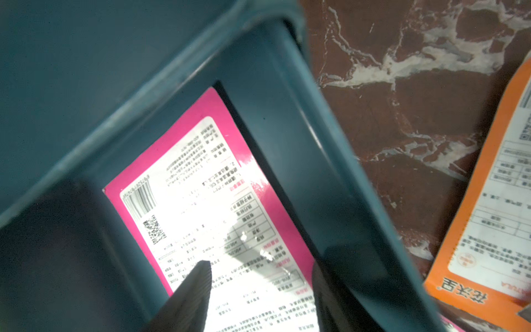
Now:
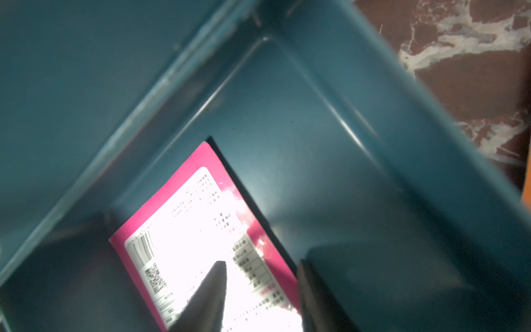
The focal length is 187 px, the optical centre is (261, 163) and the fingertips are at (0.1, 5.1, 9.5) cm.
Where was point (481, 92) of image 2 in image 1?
[448, 109]
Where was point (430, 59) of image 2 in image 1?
[411, 69]
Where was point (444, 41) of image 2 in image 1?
[427, 53]
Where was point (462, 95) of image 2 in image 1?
[432, 109]
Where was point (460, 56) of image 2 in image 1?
[438, 71]
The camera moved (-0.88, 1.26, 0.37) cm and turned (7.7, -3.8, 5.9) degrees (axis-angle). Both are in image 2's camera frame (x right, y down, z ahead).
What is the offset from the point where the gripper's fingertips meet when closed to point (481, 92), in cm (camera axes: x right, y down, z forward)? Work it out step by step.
Match in image 1: (448, 109)
Lens distortion: small
Without the rotation = (448, 109) rotated by (-7.7, 3.8, -5.9) degrees = (461, 113)
Shift in y = 113 - 92 = 21 px
Pixels from centre = 113 - 163 = -50 px
Depth = (focal length * move down - pixels from centre * move ahead) / shift = (187 * 1.26 - (-50) * 0.37) / 21 = (235.62 - (-18.5)) / 21 = 254.12 / 21 = 12.1 cm
Right of the camera ≈ 14.3 cm
Down from the camera ≈ -4.3 cm
Offset = (right, down, depth) - fingertips = (14.3, -4.3, 12.1) - (0.1, 5.1, 9.5) = (14.2, -9.4, 2.6) cm
Between the fingers? no
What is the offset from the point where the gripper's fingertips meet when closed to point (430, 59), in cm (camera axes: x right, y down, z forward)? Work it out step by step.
Match in image 1: (411, 69)
Lens distortion: small, but non-square pixels can throw off triangulation
Depth by eye ≈ 14.0 cm
Right of the camera ≈ 12.8 cm
Down from the camera ≈ -7.3 cm
Offset = (right, down, depth) - fingertips = (12.8, -7.3, 14.0) - (0.1, 5.1, 9.5) = (12.7, -12.4, 4.5) cm
Between the fingers? no
